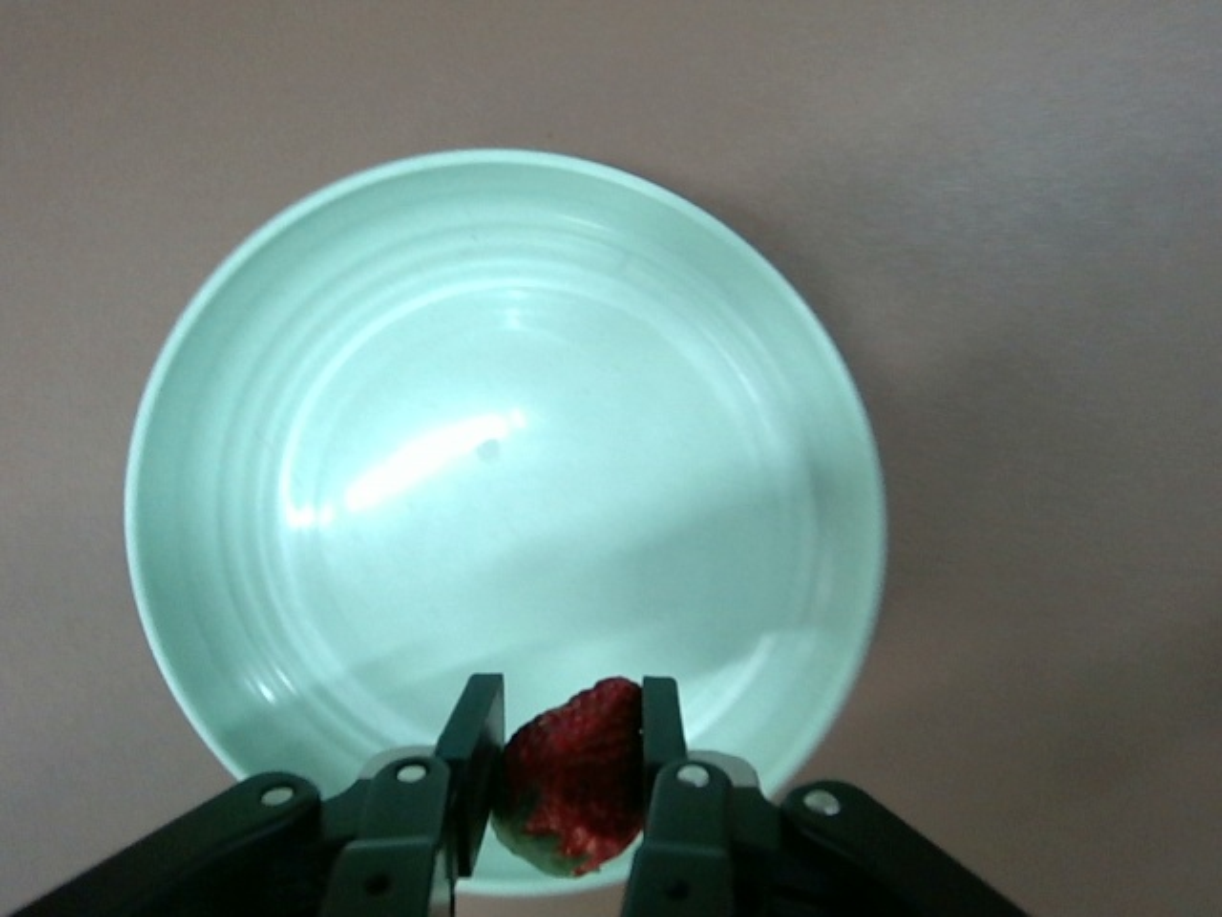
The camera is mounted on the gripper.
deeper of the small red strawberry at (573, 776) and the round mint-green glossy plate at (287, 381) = The round mint-green glossy plate
